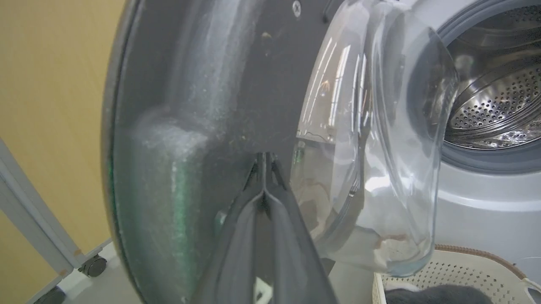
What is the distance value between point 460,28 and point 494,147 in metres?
0.259

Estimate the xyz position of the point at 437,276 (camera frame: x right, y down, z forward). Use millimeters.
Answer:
(396, 302, 452)

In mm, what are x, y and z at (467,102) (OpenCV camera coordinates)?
(654, -146, 638)

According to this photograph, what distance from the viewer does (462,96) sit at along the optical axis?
634 millimetres

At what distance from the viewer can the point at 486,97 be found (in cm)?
60.0

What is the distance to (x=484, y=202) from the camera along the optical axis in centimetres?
41.7

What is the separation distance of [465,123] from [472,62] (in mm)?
197

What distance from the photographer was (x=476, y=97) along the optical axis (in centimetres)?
61.7

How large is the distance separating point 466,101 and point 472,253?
484 mm

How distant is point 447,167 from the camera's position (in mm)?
436

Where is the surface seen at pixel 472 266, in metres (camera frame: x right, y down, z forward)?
(0.455, 0.265, 0.423)

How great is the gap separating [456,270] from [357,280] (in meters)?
0.224

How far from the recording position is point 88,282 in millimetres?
620

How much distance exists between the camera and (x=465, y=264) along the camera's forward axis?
0.426 meters

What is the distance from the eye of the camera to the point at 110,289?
590 millimetres

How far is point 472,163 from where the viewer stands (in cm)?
40.9
